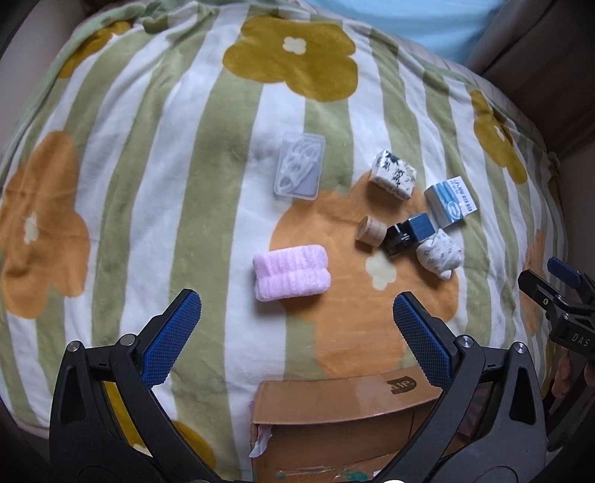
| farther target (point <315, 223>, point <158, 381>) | point <315, 223> |
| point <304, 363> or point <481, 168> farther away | point <481, 168> |
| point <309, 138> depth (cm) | 31.1 |
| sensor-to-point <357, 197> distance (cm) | 30.9 |
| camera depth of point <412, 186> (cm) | 29.9 |
